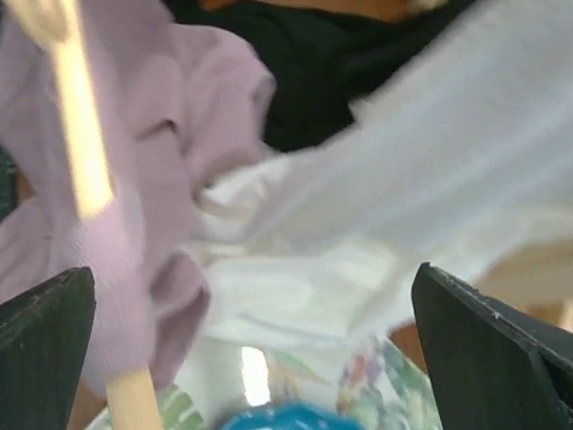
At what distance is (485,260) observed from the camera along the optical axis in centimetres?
38.6

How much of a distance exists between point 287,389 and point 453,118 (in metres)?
0.317

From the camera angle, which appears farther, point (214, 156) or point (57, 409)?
point (214, 156)

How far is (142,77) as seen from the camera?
1.308 ft

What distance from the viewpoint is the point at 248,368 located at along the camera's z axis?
1.504 ft

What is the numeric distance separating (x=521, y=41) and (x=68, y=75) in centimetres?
14.5

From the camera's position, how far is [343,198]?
29.5 centimetres

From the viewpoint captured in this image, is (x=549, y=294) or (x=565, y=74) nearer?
(x=565, y=74)

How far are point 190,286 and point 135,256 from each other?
0.557 feet

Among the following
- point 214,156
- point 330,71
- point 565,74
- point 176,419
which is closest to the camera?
point 565,74

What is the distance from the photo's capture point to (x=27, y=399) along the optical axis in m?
0.104

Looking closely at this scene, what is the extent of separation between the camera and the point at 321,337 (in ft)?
1.416

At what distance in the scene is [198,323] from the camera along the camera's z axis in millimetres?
361

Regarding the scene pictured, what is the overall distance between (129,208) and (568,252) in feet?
0.833

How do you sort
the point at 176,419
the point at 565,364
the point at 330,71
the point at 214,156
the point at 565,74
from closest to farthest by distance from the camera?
the point at 565,364 → the point at 565,74 → the point at 330,71 → the point at 214,156 → the point at 176,419

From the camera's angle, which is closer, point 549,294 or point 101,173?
point 101,173

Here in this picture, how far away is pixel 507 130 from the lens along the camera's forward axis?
20.1 centimetres

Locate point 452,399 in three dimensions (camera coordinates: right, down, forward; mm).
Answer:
(36, 40, 123)

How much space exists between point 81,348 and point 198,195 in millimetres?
270

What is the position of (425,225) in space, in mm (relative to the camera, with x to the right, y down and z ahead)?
(87, 7, 357)

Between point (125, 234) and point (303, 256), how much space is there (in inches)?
10.06

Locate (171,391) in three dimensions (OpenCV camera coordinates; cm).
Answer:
(-9.2, 14.0, 44.0)

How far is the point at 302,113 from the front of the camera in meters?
0.409
